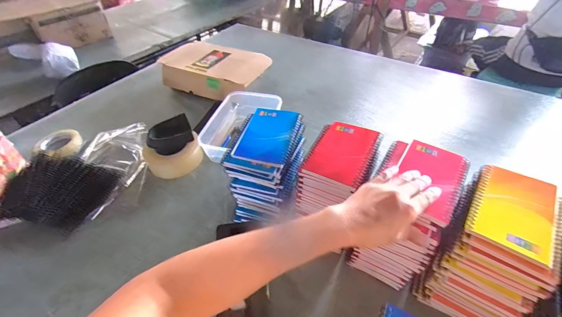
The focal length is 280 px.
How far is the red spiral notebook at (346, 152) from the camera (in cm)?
43.9
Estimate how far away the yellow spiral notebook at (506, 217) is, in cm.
33.9
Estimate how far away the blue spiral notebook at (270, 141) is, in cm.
46.5
